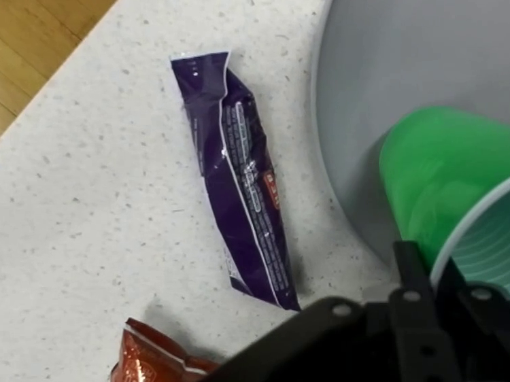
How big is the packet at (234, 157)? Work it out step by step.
True size ≈ 13.4 cm
Endpoints: (206, 54), (274, 304)
Apparent size = √((274 - 206)² + (304 - 54)²) = 259 px
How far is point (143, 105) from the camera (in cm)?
25.4
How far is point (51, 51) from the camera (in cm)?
104.5
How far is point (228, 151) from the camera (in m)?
0.234
